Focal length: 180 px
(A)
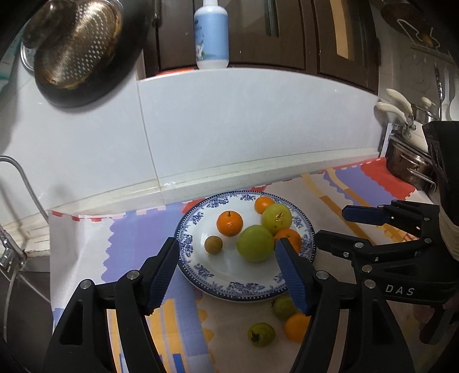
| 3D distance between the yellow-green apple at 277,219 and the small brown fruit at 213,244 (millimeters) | 99 |
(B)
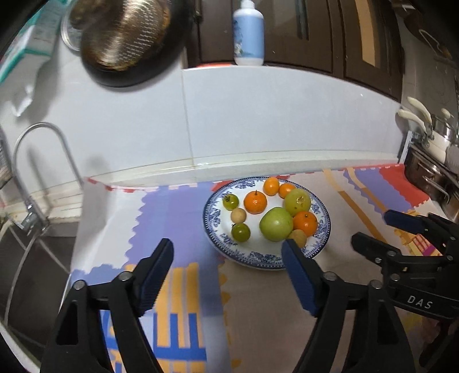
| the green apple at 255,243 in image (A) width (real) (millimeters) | 48 |
